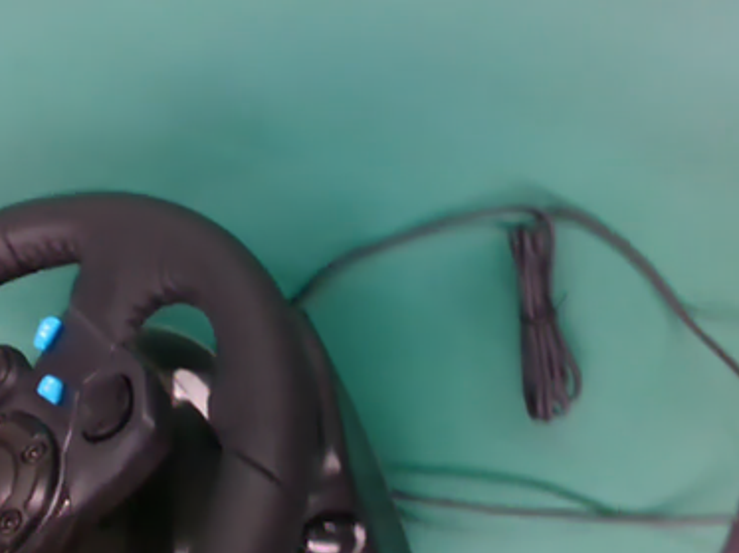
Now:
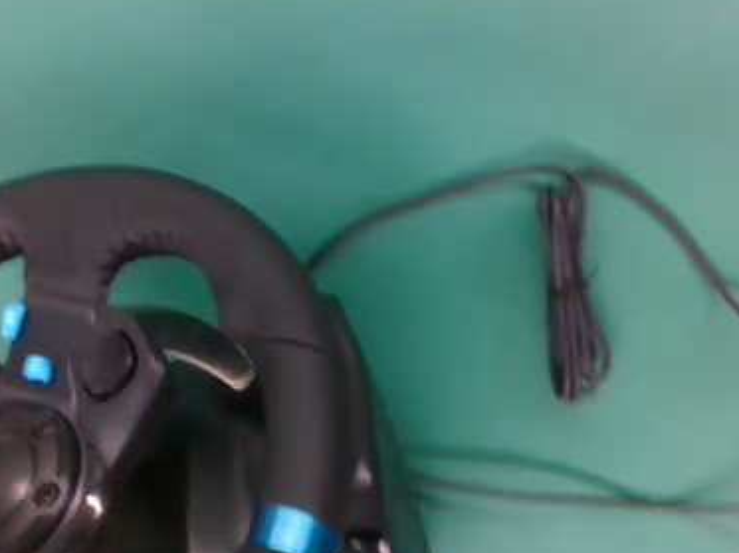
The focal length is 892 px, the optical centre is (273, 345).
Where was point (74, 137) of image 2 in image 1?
[75, 183]
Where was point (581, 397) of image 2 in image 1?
[553, 417]
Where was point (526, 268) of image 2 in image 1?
[499, 298]
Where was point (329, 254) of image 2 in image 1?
[313, 289]
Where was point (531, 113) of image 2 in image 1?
[500, 155]
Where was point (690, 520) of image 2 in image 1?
[663, 534]
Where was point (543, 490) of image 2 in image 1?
[523, 508]
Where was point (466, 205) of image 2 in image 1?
[442, 240]
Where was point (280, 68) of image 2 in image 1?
[267, 117]
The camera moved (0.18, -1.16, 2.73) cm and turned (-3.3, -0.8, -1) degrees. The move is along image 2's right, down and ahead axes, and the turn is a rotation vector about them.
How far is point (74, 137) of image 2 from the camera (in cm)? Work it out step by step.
Match in image 1: (75, 183)
Lens distortion: small
Corrected for the turn = (75, 183) rotated by (3.3, 0.8, 1) degrees = (89, 127)
Parallax in x = 89 − 74 = 15 px
Pixels from centre = 89 − 273 = -184 px
Depth = (focal length × move right − pixels from centre × move ahead) ÷ parallax = (892 × 0.18 − (-184) × 2.73) ÷ 15 = (160.56 − (-502.32)) ÷ 15 = 662.88 ÷ 15 = 44.2 cm
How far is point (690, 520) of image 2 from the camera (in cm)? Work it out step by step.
Match in image 1: (663, 534)
Lens distortion: small
Corrected for the turn = (663, 534) rotated by (3.3, 0.8, 1) degrees = (671, 489)
Parallax in y = 489 − 520 = -31 px
Pixels from centre = 489 − 345 = 144 px
Depth = (focal length × move down − pixels from centre × move ahead) ÷ parallax = (892 × (-1.16) − 144 × 2.73) ÷ (-31) = (-1034.72 − 393.12) ÷ (-31) = -1427.84 ÷ (-31) = 46.1 cm
